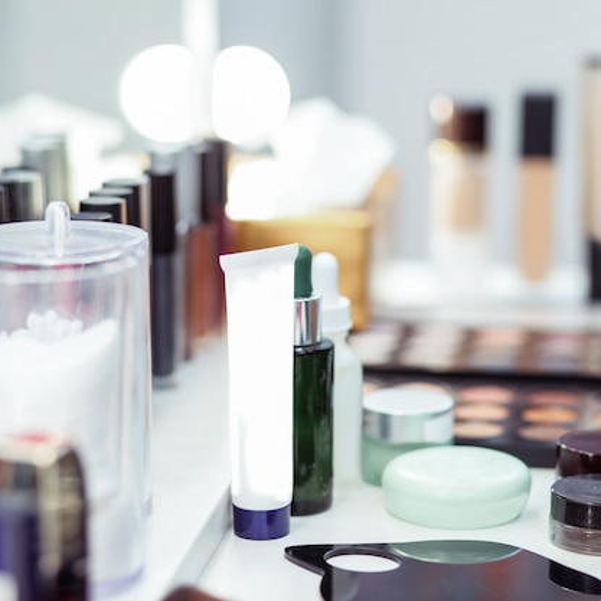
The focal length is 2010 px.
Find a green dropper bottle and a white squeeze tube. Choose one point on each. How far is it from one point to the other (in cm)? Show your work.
Green dropper bottle: pixel (312, 398), depth ≈ 82.6 cm
White squeeze tube: pixel (260, 388), depth ≈ 79.0 cm
Gap across the image ≈ 2.0 cm
Depth gap = 82.6 - 79.0 = 3.6 cm
Straight-line distance = √(gap across the image² + depth gap²) = √(2.0² + 3.6²) = 4.1 cm
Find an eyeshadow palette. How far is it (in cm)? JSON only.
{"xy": [516, 350], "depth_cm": 106.2}
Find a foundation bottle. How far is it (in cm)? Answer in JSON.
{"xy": [459, 195], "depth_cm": 117.8}
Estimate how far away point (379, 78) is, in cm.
156.1
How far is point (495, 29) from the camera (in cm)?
155.1
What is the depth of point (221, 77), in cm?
125.3
